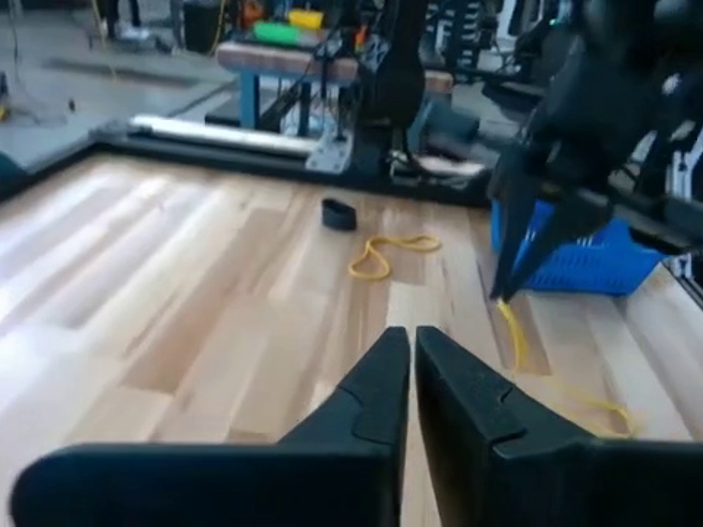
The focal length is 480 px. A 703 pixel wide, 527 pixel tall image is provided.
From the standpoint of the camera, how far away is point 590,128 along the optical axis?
0.262 meters

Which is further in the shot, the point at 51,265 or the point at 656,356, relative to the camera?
the point at 51,265

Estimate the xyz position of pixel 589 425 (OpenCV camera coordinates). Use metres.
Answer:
(0.164, 0.111, 0.317)

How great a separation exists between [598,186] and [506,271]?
0.073 metres

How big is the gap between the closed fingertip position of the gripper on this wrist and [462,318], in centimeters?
31.4

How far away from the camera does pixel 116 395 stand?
30.4 centimetres

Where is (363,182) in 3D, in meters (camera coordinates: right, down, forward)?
(0.017, -0.107, 0.626)

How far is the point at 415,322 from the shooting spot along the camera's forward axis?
15.70 inches

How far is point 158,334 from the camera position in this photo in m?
0.358

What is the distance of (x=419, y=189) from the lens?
0.620 metres

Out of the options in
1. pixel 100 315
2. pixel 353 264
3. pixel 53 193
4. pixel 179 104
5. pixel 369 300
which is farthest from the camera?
pixel 179 104

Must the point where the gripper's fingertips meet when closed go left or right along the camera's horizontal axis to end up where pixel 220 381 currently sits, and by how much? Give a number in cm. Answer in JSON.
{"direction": "left", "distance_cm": 10.3}

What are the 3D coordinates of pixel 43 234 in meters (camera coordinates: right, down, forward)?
(-0.294, -0.027, 0.462)

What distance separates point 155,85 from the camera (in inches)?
166.50

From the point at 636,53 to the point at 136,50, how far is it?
5.967 metres

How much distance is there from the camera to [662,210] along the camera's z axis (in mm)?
267

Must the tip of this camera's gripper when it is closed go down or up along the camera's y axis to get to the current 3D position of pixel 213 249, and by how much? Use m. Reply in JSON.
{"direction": "up", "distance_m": 0.033}

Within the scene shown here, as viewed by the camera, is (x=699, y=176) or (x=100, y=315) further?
(x=699, y=176)

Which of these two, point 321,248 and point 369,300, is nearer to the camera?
point 369,300

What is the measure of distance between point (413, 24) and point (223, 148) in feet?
1.019

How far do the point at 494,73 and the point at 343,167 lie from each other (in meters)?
1.804

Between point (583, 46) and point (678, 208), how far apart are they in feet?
0.359

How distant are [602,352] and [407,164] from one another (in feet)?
1.209

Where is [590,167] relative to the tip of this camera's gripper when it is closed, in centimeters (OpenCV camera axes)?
(12.3, -7.5, 15.9)

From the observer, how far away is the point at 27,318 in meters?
0.359

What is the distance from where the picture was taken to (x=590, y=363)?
373 millimetres

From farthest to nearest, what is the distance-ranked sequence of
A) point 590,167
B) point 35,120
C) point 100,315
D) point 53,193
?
point 35,120 > point 53,193 > point 100,315 > point 590,167
